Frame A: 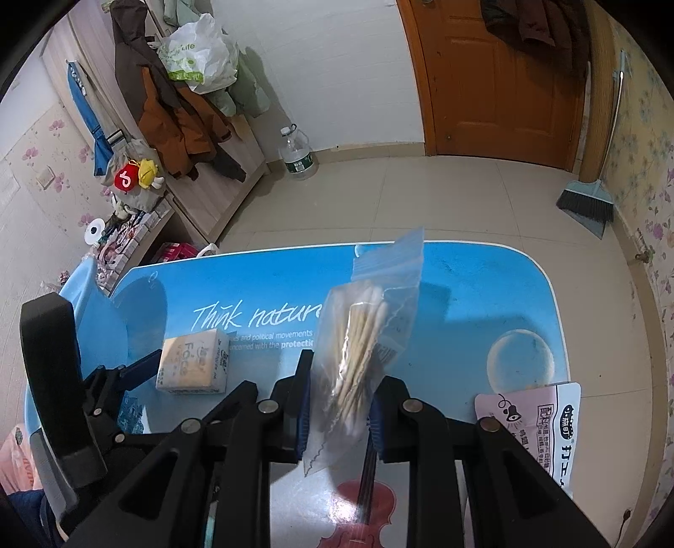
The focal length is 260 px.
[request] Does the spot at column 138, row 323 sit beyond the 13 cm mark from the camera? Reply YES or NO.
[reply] YES
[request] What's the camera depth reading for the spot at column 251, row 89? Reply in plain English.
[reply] 88.1 cm.
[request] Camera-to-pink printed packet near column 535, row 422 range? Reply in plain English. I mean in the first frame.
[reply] 9.8 cm or so.
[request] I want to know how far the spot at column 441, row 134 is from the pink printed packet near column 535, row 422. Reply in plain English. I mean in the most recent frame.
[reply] About 137.8 cm.
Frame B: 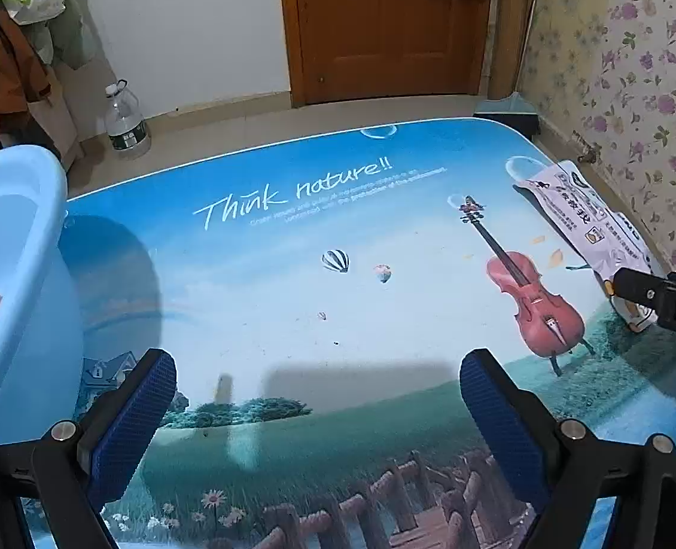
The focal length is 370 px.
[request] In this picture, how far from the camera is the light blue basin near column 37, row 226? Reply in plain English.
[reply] It's roughly 10.2 cm from the lens.
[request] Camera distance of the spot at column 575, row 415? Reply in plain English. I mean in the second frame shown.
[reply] 14.9 cm from the camera.
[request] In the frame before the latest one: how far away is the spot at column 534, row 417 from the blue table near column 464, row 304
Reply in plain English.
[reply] Looks like 9.1 cm.
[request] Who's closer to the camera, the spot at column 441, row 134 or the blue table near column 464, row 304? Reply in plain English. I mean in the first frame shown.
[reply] The blue table near column 464, row 304.
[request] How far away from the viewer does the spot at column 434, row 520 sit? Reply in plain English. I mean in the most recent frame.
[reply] The spot at column 434, row 520 sits about 12.7 cm away.
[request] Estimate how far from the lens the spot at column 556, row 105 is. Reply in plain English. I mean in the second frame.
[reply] The camera is 116.2 cm from the spot at column 556, row 105.
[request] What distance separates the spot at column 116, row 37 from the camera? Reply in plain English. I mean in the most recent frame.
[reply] That's 101.6 cm.
